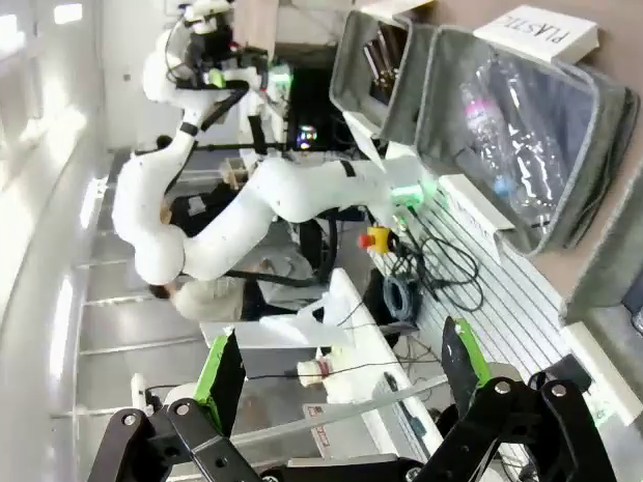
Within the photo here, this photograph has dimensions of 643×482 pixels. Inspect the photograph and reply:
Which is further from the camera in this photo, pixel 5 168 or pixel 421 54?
pixel 5 168

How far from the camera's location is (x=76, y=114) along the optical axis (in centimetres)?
352.9

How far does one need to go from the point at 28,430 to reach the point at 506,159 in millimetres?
2875

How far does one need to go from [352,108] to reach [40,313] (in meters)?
2.93

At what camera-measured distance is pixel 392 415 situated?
957mm

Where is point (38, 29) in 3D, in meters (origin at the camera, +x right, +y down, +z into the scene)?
(-2.397, -1.806, 2.172)

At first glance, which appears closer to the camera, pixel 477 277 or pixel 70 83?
pixel 477 277

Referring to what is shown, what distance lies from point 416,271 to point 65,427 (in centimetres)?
272.4

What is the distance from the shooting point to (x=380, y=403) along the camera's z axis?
2.774ft

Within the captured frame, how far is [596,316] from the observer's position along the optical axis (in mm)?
346

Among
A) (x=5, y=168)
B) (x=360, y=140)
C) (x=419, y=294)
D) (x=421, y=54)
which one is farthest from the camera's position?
(x=5, y=168)

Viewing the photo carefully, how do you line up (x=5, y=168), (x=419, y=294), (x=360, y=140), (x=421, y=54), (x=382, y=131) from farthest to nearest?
(x=5, y=168), (x=419, y=294), (x=360, y=140), (x=382, y=131), (x=421, y=54)

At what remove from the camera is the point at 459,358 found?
0.390 feet

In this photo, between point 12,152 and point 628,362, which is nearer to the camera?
point 628,362

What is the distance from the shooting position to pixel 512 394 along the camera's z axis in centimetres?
9.0

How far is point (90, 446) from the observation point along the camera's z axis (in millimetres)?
2041

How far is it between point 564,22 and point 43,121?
146.20 inches

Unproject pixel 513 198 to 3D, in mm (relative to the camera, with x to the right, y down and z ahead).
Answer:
(259, -58, 462)

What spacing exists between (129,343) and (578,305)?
3.23 metres

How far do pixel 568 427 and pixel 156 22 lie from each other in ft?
19.34

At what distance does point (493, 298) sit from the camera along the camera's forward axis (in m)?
0.74

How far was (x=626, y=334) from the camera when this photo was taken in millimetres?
312

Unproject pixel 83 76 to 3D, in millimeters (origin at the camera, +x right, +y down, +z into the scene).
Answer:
(-2914, -2031, 3671)
